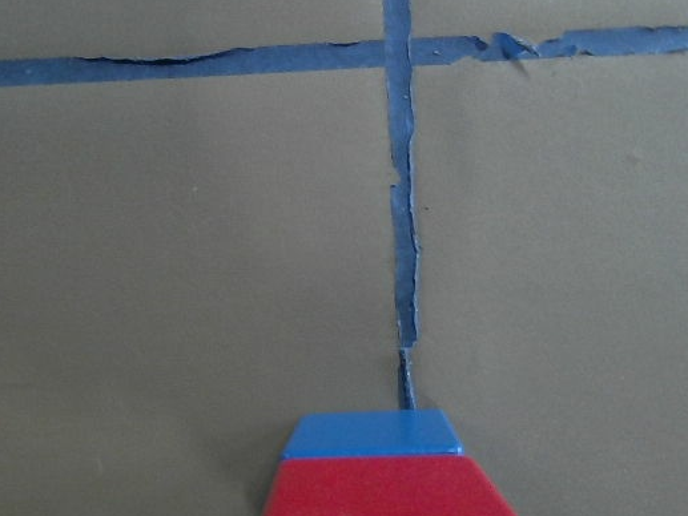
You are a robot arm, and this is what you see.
Please determine how far apart the surface at (576,205) and the surface at (515,290) are. Answer in cm. A rough figure will do. Answer in JSON.
Answer: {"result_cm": 4}
Please determine how far apart the surface at (147,451) and the surface at (554,236) are. Answer in cm. A rough figure will do. Answer in JSON.
Answer: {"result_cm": 16}
Please determine how far apart the surface at (485,267) and the surface at (353,496) are. Answer in cm. A rough figure will do. Answer in JSON.
Answer: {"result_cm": 11}
Depth ordering question: the surface at (485,267) in front of the surface at (353,496) relative to the camera? Answer in JSON.
Answer: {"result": false}
How far is the surface at (515,290) from where the picture was taken? Answer in cm. A rough figure will do. Answer in JSON.
Answer: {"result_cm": 22}
So is the surface at (538,220) further from the camera than 30 centimetres, would you say? Answer in JSON.
Answer: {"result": false}
depth of the surface at (147,451)
Answer in cm. A rough figure will do. Answer in JSON.
Answer: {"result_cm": 22}
Let me know the depth of the surface at (576,205). Answer in cm. A rough figure will do. Answer in JSON.
Answer: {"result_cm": 22}
